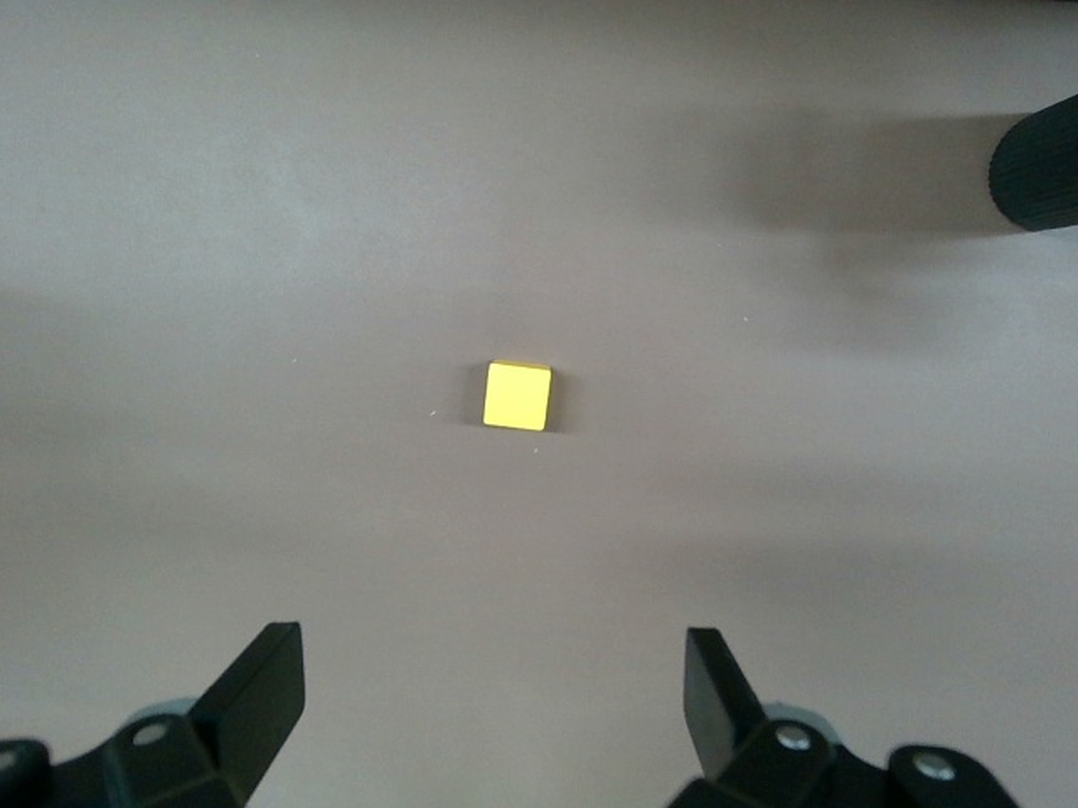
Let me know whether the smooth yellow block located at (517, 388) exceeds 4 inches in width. nope
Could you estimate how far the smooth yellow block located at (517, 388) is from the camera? 0.524 meters
